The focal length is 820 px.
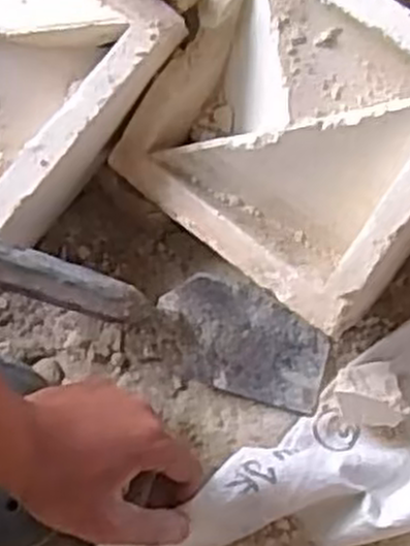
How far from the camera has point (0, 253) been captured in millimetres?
500

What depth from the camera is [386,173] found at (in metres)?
0.51

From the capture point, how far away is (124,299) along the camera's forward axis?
20.63 inches

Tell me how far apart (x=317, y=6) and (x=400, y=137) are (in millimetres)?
101

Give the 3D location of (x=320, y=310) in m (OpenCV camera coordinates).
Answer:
(0.073, 0.023, 0.517)

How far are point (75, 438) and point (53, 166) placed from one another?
16.3 centimetres

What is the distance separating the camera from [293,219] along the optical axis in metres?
0.56

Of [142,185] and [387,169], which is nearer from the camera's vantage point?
[387,169]

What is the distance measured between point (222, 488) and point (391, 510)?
110 millimetres

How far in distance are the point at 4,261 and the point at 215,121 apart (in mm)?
178

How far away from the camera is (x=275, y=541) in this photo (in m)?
0.56

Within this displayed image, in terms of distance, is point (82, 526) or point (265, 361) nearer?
point (82, 526)

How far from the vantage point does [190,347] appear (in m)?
0.56

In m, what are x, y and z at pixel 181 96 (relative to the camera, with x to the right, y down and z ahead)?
(-0.016, -0.121, 0.554)

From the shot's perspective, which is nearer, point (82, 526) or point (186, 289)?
point (82, 526)

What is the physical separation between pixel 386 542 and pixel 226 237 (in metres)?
0.22

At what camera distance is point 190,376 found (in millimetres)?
565

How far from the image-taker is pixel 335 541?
54.9 centimetres

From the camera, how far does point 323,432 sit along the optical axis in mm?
572

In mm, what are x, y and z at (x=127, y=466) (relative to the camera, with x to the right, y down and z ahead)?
(-42, 107, 485)

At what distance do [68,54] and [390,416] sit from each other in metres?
0.32
